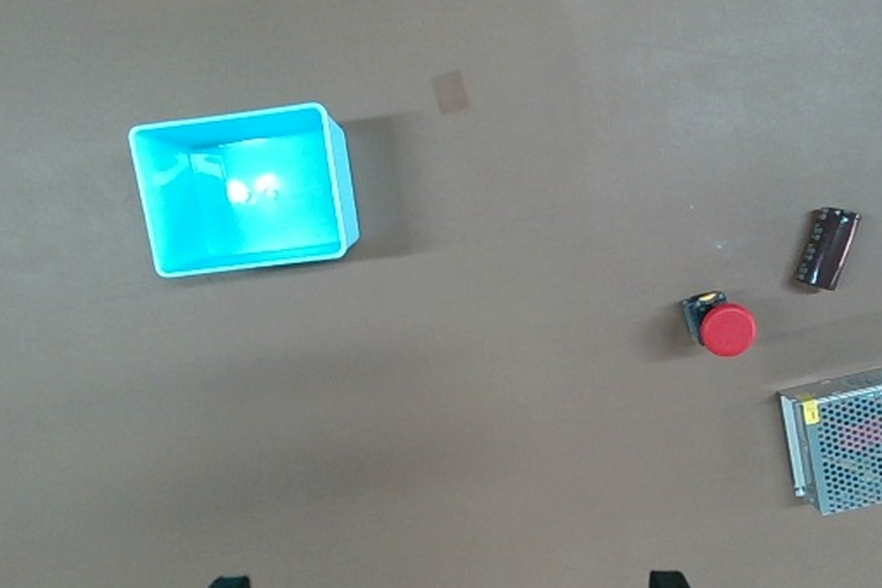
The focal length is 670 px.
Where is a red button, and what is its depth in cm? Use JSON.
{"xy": [727, 329], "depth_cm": 47.6}
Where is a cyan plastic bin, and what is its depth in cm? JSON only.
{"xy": [242, 189], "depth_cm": 54.3}
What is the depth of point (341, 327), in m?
0.562
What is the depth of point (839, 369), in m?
0.553
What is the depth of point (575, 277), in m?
0.547
